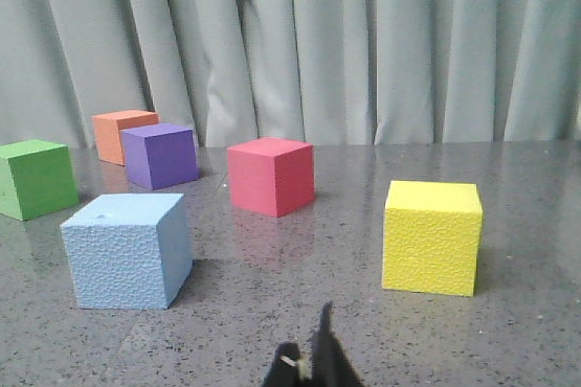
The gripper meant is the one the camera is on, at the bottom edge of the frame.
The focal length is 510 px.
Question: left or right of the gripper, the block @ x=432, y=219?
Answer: I'm going with right.

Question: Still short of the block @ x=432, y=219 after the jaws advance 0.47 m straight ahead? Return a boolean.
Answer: False

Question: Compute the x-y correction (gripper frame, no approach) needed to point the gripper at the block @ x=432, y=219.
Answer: It's 0.079 m right and 0.031 m down in the gripper's frame.

